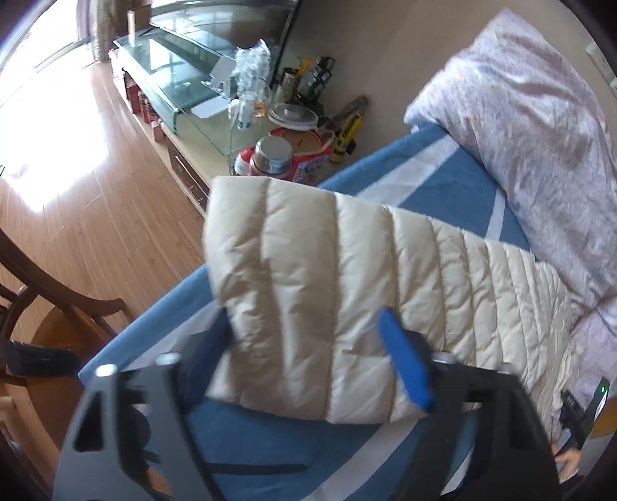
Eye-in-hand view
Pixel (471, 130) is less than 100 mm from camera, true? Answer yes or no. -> no
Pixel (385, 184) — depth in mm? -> 208
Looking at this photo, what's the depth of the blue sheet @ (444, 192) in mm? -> 234
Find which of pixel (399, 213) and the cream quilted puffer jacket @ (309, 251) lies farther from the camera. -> pixel (399, 213)
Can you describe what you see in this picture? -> A cream quilted padded item lies on a blue and white striped sheet in front of your gripper, with a pale patterned pillow to the right, a cluttered glass-topped cabinet behind, and part of a dark wooden chair on the left.
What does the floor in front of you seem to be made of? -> Wooden planks or wood-look laminate
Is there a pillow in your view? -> Yes, there is a pale patterned pillow at the upper right.
